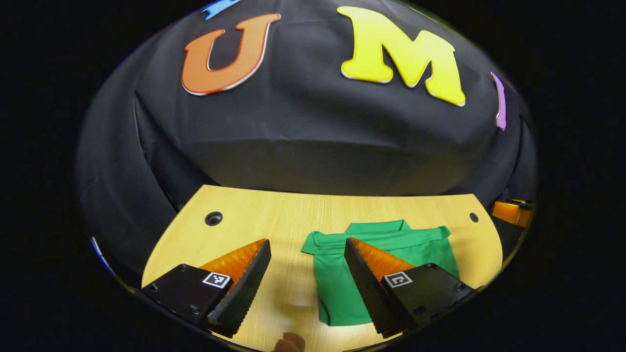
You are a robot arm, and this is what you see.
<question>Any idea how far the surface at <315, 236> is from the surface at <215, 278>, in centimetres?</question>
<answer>approximately 27.7 cm</answer>
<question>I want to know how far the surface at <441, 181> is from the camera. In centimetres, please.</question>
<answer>approximately 35.9 cm</answer>
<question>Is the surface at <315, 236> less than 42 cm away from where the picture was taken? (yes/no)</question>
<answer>yes</answer>
